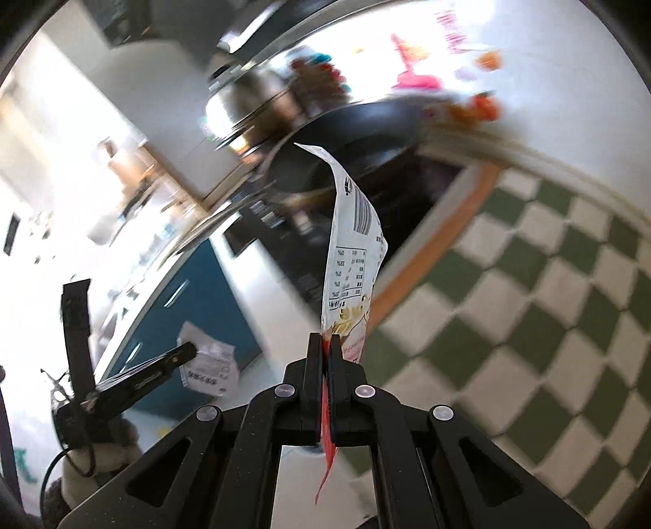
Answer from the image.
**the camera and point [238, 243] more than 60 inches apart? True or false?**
false

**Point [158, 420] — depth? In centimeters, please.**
113.2 centimeters

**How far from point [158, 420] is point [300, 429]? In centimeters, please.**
173.7 centimeters

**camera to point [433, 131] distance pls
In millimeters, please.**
465 millimeters

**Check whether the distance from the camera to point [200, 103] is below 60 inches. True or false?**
true

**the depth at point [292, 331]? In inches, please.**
15.8 inches

